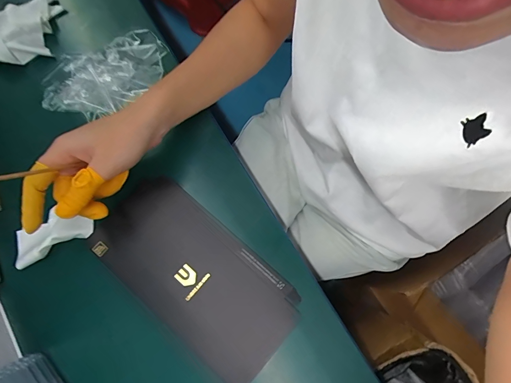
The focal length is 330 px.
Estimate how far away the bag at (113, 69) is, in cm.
41.3
